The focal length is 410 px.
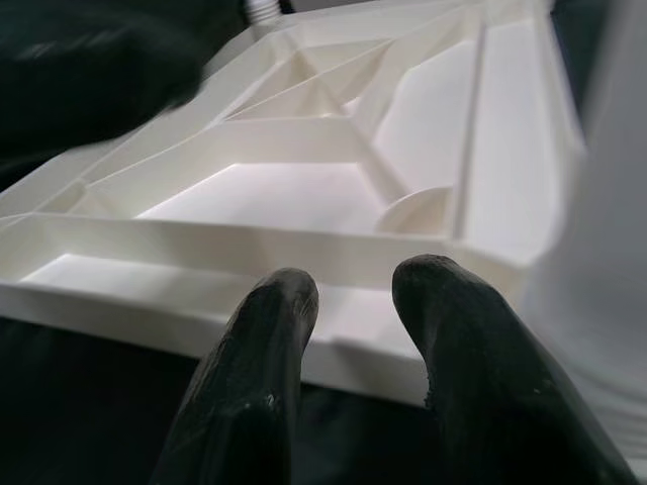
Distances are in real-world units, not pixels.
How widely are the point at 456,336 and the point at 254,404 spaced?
0.04 metres

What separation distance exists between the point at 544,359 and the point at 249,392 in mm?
43

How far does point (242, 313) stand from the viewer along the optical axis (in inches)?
2.98

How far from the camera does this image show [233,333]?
0.07 m

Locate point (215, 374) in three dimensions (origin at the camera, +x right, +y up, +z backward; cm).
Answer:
(-1.6, -2.1, -6.3)

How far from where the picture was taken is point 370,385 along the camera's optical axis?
0.425 feet

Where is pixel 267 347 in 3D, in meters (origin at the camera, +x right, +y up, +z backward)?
(-0.009, -0.018, -0.066)

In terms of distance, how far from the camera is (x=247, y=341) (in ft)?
0.22

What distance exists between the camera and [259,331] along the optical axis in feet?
0.23

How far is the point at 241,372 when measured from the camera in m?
0.06

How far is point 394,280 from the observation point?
9.9cm

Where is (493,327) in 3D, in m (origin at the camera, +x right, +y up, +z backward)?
(0.027, -0.014, -0.065)

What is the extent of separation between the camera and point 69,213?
22.4 cm

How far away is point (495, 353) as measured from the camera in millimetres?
61

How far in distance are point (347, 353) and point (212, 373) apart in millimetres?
67
